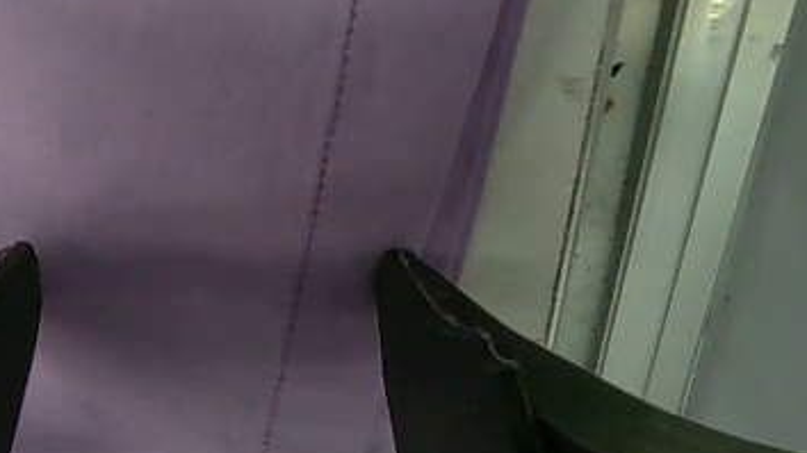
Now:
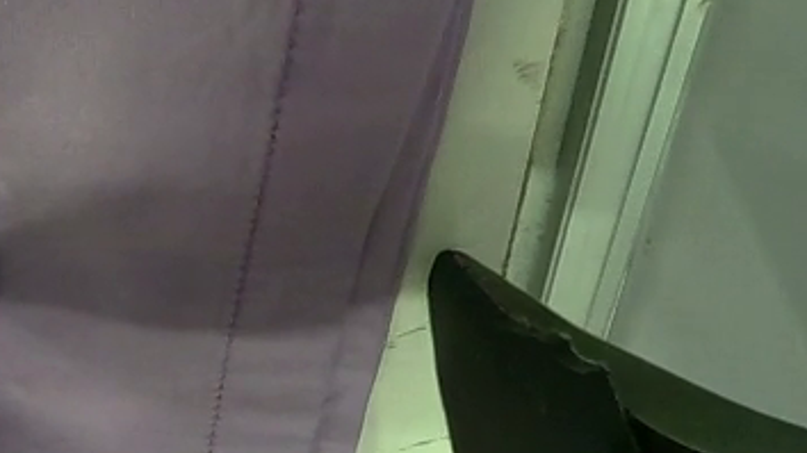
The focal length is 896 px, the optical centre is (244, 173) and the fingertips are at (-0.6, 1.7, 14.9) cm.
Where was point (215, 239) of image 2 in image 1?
[268, 273]
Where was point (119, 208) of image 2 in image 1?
[182, 238]
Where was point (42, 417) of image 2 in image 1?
[100, 438]
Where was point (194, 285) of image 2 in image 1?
[248, 320]
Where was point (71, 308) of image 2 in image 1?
[134, 334]
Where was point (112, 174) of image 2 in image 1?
[177, 207]
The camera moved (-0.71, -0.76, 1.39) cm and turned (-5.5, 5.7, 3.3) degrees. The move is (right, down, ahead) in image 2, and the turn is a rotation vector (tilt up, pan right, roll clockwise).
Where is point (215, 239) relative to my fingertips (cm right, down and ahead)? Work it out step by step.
In image 1: (268, 273)
Lens distortion: small
With the camera's turn undone = (268, 273) rotated by (5.5, -5.7, -3.3) degrees = (182, 188)
Shift in y = 188 − 239 = -51 px
Pixels from centre = 188 − 173 = 15 px
Depth = (focal length × move down − pixels from centre × move ahead) ÷ shift = (896 × (-0.76) − 15 × 1.39) ÷ (-51) = (-680.96 − 20.85) ÷ (-51) = -701.81 ÷ (-51) = 13.8 cm
Right of the camera = (x − centre x) × depth ÷ focal length = (215 − 244) × 13.8 ÷ 896 = -0.4 cm
Down from the camera = (y − centre y) × depth ÷ focal length = (239 − 173) × 13.8 ÷ 896 = 1.0 cm
From the fingertips = (right, down, depth) − fingertips = (-0.4, 1.0, 13.8) − (-0.6, 1.7, 14.9) = (0.2, -0.7, -1.1) cm
Between the fingers? maybe
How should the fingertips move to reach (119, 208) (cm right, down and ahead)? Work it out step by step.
In image 1: (182, 238)
Lens distortion: small
With the camera's turn undone = (182, 238) rotated by (5.5, -5.7, -3.3) degrees = (93, 158)
Shift in y = 158 − 208 = -50 px
Pixels from centre = 158 − 173 = -15 px
Depth = (focal length × move down − pixels from centre × move ahead) ÷ shift = (896 × (-0.76) − (-15) × 1.39) ÷ (-50) = (-680.96 − (-20.85)) ÷ (-50) = -660.11 ÷ (-50) = 13.2 cm
Right of the camera = (x − centre x) × depth ÷ focal length = (119 − 244) × 13.2 ÷ 896 = -1.8 cm
Down from the camera = (y − centre y) × depth ÷ focal length = (208 − 173) × 13.2 ÷ 896 = 0.5 cm
From the fingertips = (right, down, depth) − fingertips = (-1.8, 0.5, 13.2) − (-0.6, 1.7, 14.9) = (-1.2, -1.2, -1.7) cm
Between the fingers? no
